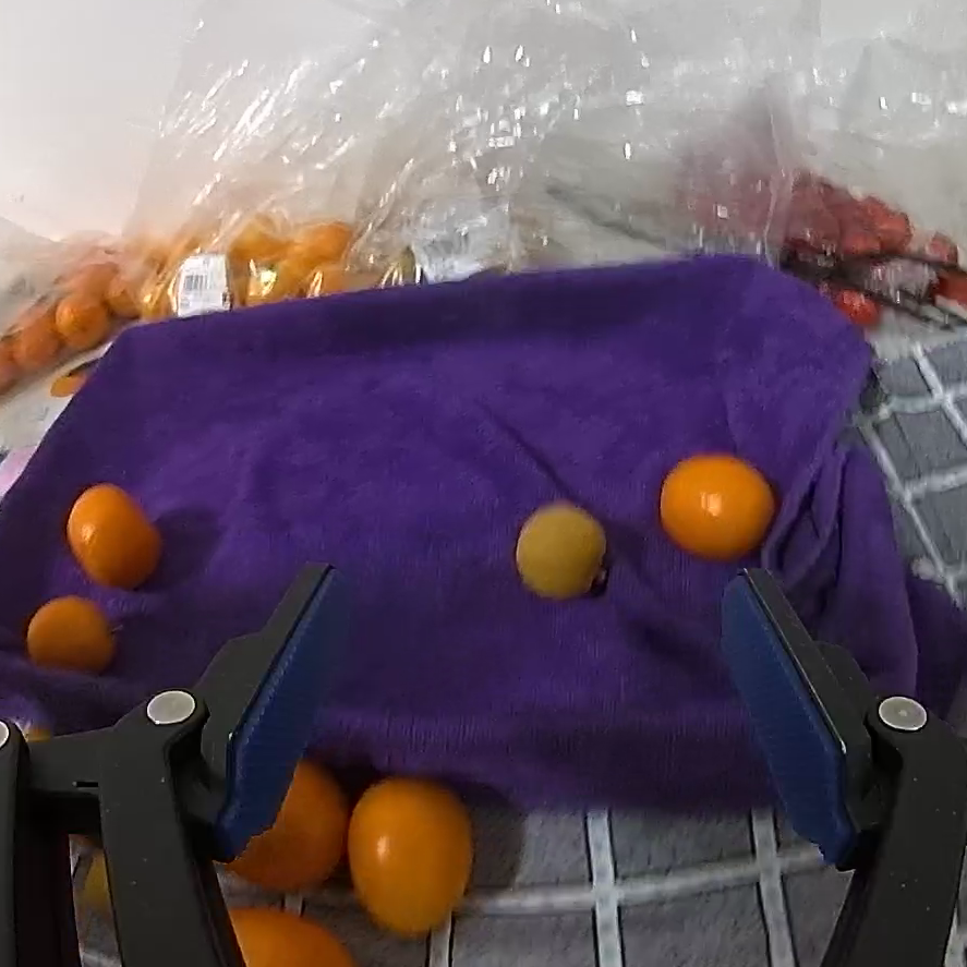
The pale yellow-green fruit at (559, 552) is the destination. Which way should the bright small orange at (715, 505) be pushed: left or right?
Left
Would the gripper, opening to 0.01 m, be wide enough for the pale yellow-green fruit at (559, 552)? Yes or no?
No
